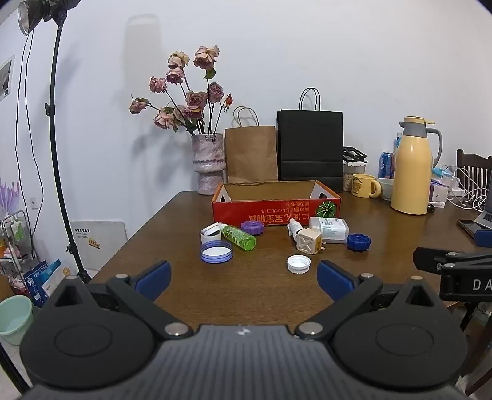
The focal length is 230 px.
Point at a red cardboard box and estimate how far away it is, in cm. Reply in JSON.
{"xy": [270, 203], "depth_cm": 55.4}
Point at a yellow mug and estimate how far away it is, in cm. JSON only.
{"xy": [363, 184], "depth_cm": 78.5}
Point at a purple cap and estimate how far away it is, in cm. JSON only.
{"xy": [253, 228], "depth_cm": 52.3}
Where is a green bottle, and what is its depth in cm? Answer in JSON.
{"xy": [233, 234], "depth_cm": 48.3}
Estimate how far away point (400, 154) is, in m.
0.60
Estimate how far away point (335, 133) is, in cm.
81.2
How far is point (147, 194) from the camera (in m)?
1.03
